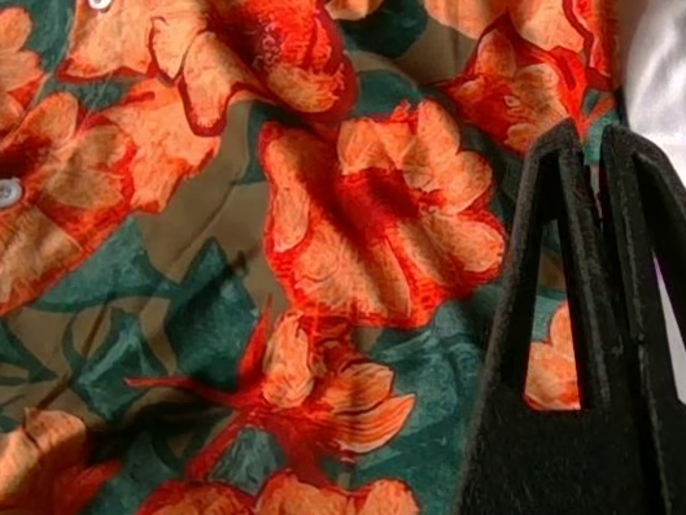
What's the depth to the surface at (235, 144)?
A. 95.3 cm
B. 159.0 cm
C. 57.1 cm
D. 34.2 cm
D
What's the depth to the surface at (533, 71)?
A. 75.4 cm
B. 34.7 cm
B
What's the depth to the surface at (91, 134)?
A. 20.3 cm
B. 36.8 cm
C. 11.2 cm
B
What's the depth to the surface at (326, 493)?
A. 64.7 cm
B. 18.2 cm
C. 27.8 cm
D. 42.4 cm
C
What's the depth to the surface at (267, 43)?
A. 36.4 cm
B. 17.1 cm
A
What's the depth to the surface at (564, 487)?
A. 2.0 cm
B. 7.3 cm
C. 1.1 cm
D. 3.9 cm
B
